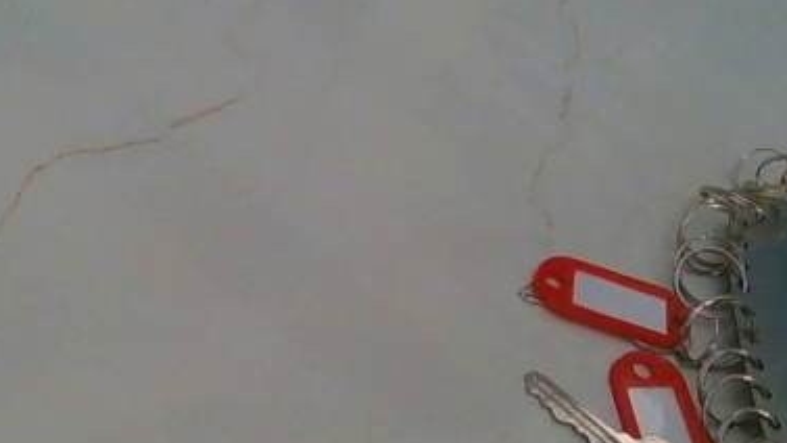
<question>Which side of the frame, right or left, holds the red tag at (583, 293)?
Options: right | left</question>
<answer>right</answer>
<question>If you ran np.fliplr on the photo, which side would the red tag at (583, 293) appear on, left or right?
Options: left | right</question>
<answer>left</answer>
